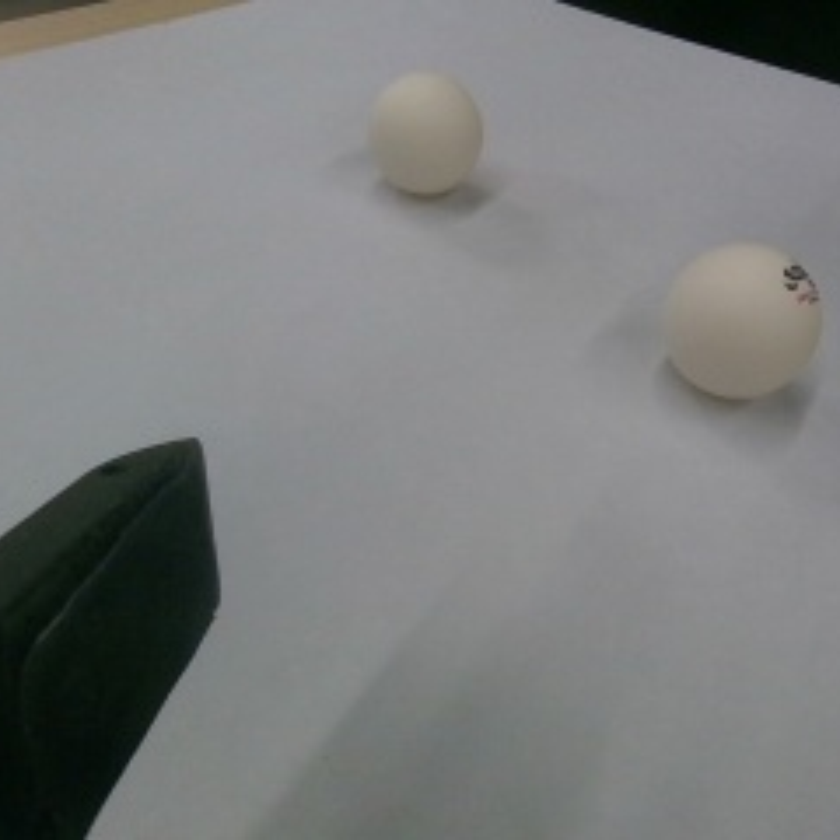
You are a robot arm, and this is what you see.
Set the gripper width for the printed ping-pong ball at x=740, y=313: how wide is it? 0.036 meters
